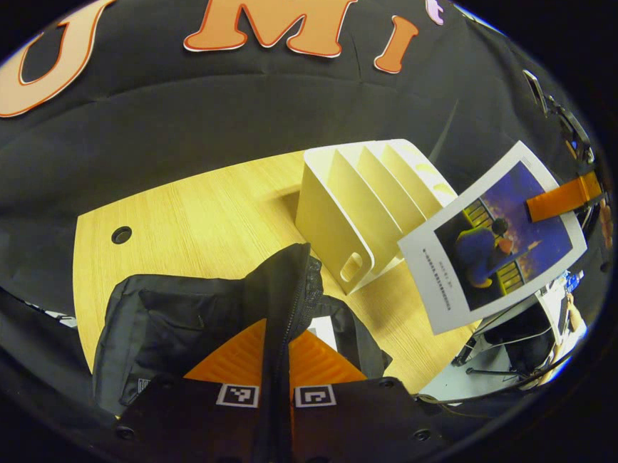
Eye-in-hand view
greater camera distance (the spot at (120, 160), the schoolbag located at (214, 315)): The spot at (120, 160)
farther item, the spot at (138, 97) vs the spot at (125, 251): The spot at (125, 251)
the schoolbag located at (214, 315) distance from the spot at (125, 251): 30.1 centimeters
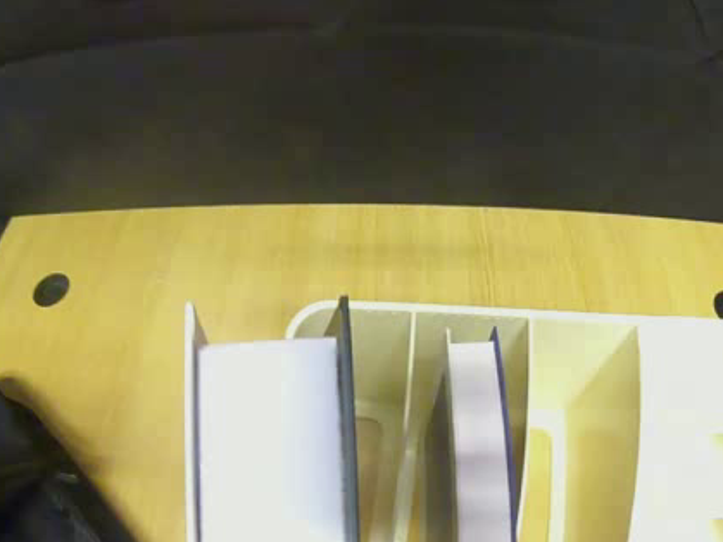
greater camera distance (the spot at (623, 485), the spot at (204, 80)): The spot at (204, 80)
farther item, the spot at (257, 458) vs the bookshelf located at (678, 453): The bookshelf located at (678, 453)
the bookshelf located at (678, 453) distance from the spot at (677, 380): 6.0 centimeters
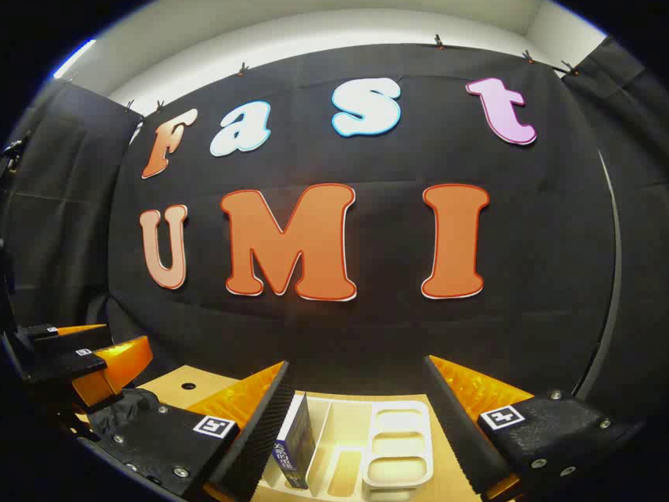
greater camera distance (the spot at (425, 297), the spot at (219, 83)): The spot at (219, 83)
farther item, the spot at (274, 320) vs the spot at (355, 177): The spot at (274, 320)
the spot at (313, 122) distance from the spot at (274, 320): 61.6 centimeters
